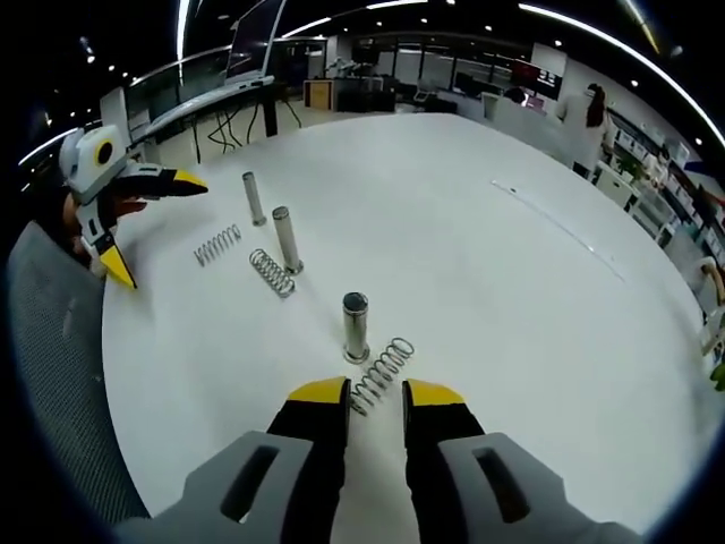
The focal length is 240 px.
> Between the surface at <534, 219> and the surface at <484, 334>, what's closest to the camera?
The surface at <484, 334> is the nearer one.
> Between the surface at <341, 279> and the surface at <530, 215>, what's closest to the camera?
The surface at <341, 279> is the nearer one.
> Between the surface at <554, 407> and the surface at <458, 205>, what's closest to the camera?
The surface at <554, 407> is the nearer one.
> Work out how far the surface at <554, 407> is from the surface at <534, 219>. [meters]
Roughly 0.262 m.
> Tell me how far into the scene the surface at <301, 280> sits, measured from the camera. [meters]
The camera is 0.186 m from the surface at <301, 280>.
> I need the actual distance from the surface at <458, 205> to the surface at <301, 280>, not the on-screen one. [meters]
Straight line: 0.209 m.
